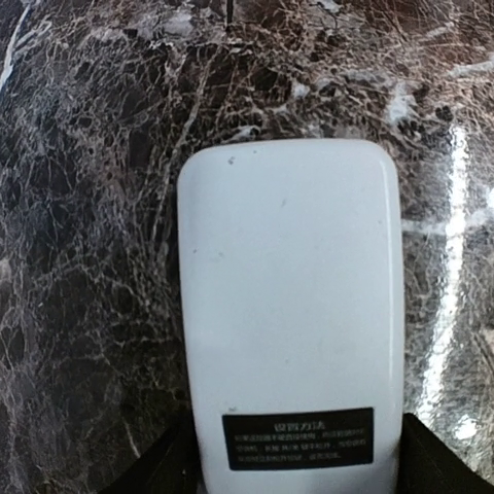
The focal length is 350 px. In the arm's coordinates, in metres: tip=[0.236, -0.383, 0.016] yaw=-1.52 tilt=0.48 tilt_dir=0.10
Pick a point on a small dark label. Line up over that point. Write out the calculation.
Small dark label: at (318, 439)
Going straight down, the gripper lands at: (296, 435)
Offset right in the picture ≈ 0.006 m
Offset up in the picture ≈ 0.006 m
Picture right, in the arm's axes = (cos(yaw), sin(yaw)) = (cos(-1.52), sin(-1.52)) = (0.051, -0.999)
Picture up, in the arm's axes = (-sin(yaw), cos(yaw)) = (0.999, 0.051)
Move = offset right * picture right + offset up * picture up = 0.006 * (0.051, -0.999) + 0.006 * (0.999, 0.051) = (0.006, -0.006) m
Goal = tip + move = (0.236, -0.383) + (0.006, -0.006) = (0.242, -0.389) m
Length of the move = sqrt(0.006^2 + (-0.006)^2) = 0.008 m
Lined up before moving (within 0.02 m)? 0.008 < 0.02, so yes
